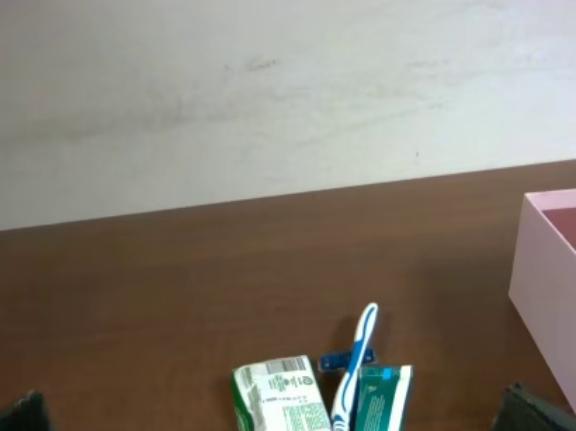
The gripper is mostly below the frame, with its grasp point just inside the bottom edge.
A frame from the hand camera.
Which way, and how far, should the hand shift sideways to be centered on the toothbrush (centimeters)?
Right by 4.0 cm.
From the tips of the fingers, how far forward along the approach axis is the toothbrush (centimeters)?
Approximately 13.5 cm.
